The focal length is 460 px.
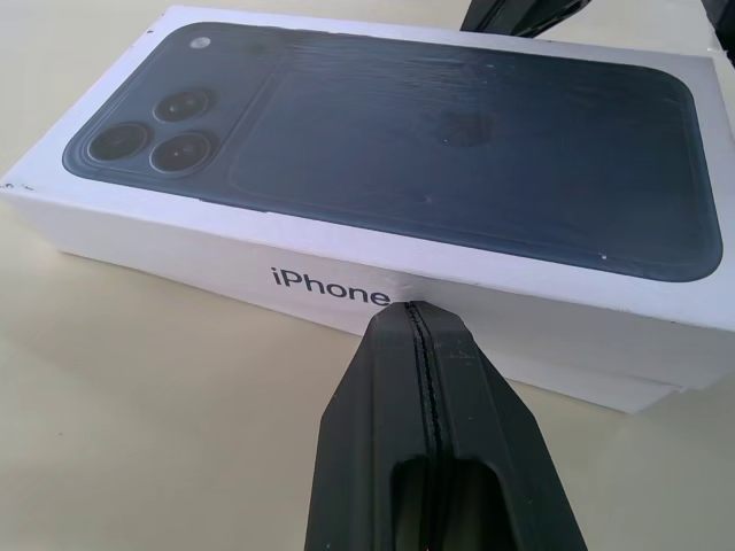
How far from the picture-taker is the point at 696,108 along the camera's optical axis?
0.113 m

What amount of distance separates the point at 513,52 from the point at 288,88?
66mm

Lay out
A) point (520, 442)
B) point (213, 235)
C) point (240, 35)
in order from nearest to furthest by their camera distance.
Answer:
point (520, 442)
point (213, 235)
point (240, 35)

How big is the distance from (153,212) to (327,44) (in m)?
0.076

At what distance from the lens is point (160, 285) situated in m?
0.140

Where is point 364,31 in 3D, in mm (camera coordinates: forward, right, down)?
(141, -1, -77)

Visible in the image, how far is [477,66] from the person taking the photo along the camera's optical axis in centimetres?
12.8

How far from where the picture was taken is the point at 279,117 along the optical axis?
121 millimetres

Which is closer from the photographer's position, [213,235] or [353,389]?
[353,389]

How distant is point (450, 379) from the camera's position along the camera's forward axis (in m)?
0.067

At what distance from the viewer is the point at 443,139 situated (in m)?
0.110

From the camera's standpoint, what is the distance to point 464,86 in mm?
122

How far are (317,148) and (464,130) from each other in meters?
0.037

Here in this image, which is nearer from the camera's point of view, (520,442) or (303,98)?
(520,442)

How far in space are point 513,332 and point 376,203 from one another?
4.1 centimetres

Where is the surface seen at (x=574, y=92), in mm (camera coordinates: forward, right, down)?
(118, 54, -49)

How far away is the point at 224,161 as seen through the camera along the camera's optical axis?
113 millimetres

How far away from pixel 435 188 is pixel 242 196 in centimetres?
4.4

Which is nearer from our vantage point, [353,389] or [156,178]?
[353,389]

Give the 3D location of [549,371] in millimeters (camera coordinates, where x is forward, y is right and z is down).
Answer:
(108, 44, 23)

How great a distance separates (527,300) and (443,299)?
0.055 ft

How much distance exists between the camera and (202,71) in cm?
13.6

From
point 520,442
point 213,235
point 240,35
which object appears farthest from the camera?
point 240,35
